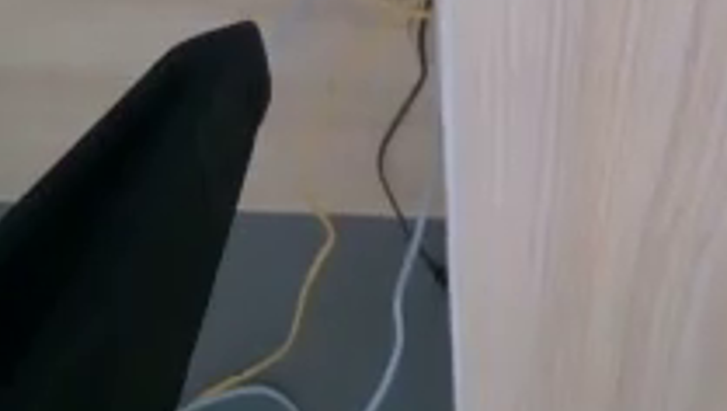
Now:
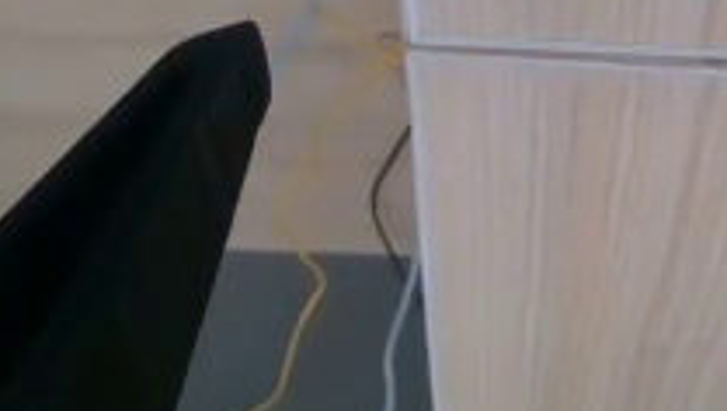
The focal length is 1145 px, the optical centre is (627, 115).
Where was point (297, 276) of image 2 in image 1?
[308, 233]
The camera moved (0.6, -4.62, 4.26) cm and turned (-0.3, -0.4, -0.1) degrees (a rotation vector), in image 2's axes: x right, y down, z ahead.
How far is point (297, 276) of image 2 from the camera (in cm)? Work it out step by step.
Same point in image 1: (308, 233)
Lens distortion: small
With the camera's turn undone = (308, 233) rotated by (0.3, 0.4, 0.1) degrees = (317, 226)
Shift in y = 226 - 276 = -50 px
Pixels from centre = 226 - 115 = 111 px
Depth = (focal length · move down - pixels from centre · move ahead) / shift = (1145 · (-4.62) - 111 · 4.26) / (-50) = (-5289.9 - 472.86) / (-50) = -5762.76 / (-50) = 115.3 cm
